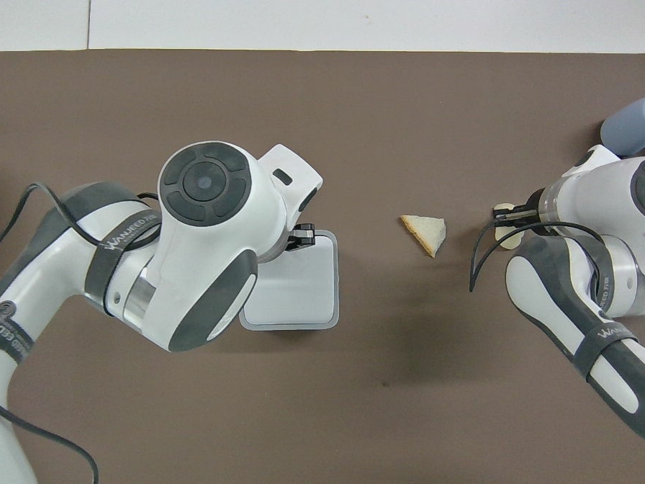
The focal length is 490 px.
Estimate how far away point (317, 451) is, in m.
0.82
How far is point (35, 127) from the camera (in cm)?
88.4
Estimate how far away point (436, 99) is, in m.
0.89
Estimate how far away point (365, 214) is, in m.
0.87
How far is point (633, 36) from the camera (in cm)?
90.5
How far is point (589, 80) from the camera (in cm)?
88.9
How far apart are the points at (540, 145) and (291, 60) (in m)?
0.47
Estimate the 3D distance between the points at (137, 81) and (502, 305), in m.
0.76
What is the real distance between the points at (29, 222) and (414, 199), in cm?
67.7
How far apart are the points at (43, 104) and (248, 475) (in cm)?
74.2
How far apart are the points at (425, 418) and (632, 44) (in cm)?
77.6
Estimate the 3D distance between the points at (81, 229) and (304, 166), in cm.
22.8
